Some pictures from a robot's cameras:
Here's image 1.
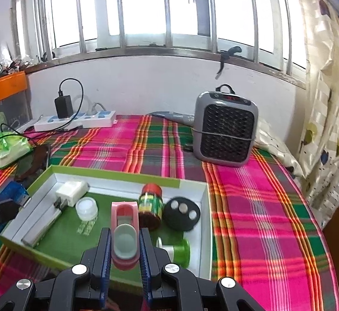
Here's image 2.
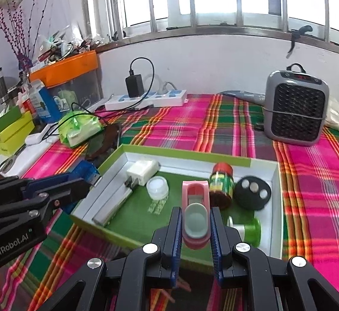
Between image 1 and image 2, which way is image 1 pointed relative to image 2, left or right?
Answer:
right
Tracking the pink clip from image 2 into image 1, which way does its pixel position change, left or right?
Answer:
left
